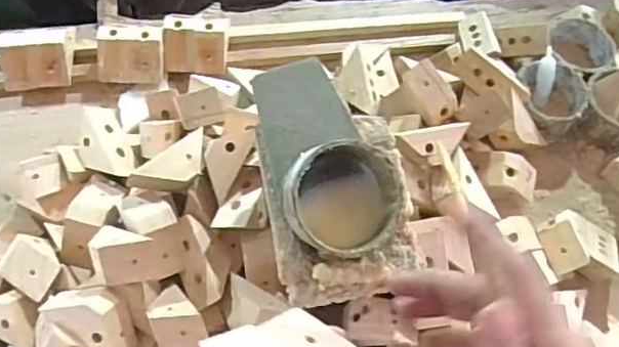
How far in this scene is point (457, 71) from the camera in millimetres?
695

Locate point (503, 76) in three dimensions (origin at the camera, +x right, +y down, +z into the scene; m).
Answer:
(0.217, -0.109, 0.663)

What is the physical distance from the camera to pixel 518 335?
0.270 meters

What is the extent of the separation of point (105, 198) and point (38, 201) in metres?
0.083

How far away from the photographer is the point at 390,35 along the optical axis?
778mm

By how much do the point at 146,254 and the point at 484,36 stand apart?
0.465 m

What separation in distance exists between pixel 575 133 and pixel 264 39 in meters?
0.399

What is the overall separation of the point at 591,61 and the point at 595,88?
8.5 cm

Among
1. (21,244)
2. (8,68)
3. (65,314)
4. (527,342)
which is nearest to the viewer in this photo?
(527,342)

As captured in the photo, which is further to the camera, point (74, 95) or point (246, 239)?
point (74, 95)

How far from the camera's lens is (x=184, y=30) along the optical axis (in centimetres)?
69.7

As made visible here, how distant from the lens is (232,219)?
1.772 ft

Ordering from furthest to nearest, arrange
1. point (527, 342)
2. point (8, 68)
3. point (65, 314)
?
point (8, 68)
point (65, 314)
point (527, 342)

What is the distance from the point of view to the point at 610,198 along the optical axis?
0.672 meters

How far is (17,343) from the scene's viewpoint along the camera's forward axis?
0.521m

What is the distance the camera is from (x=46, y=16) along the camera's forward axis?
58.10 inches

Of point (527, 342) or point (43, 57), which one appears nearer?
point (527, 342)

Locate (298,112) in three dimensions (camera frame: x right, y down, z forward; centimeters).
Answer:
(-0.9, -4.9, 47.4)

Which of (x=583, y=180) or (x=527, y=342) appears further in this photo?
(x=583, y=180)

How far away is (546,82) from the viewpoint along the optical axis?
2.300ft

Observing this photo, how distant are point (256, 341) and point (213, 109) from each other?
36.0 centimetres

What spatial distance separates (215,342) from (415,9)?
0.623m

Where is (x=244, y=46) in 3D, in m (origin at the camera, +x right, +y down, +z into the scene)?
(-0.083, -0.162, 0.756)
